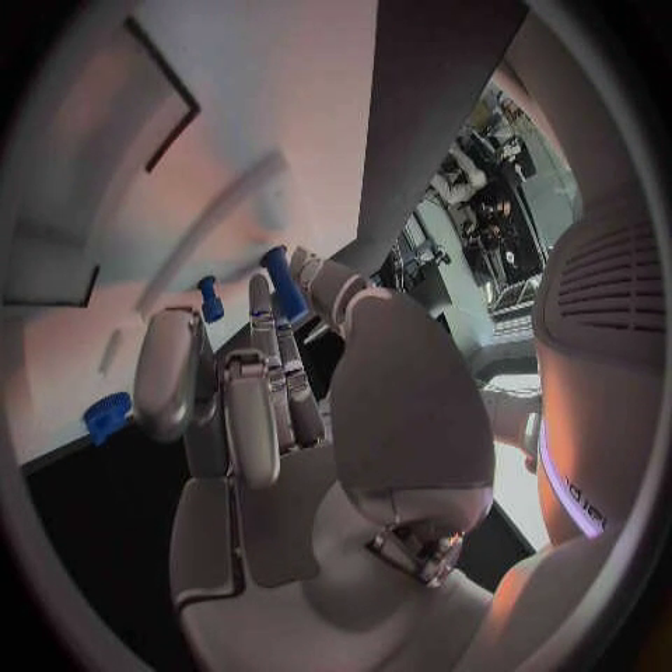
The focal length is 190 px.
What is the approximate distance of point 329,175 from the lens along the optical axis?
0.103 m

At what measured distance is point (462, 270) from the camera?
2496mm

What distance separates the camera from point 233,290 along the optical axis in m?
0.137

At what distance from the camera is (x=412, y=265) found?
1.427 m

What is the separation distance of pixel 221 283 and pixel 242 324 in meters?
0.120

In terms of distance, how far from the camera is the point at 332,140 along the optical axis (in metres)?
0.080

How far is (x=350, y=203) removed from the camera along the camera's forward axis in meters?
0.149

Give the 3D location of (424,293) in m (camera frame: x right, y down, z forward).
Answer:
(0.744, -0.265, 1.391)

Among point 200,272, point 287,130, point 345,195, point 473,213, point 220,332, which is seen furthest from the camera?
point 473,213

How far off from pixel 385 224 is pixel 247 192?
9.17 inches

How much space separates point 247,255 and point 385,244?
0.319 m

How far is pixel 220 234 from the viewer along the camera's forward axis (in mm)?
81

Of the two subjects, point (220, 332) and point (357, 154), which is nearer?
point (357, 154)

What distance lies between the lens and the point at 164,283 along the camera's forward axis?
76 mm

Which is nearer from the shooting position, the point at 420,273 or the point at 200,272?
the point at 200,272

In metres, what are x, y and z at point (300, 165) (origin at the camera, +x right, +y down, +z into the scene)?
(-0.017, -0.071, 0.083)

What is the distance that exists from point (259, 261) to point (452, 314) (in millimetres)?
3171

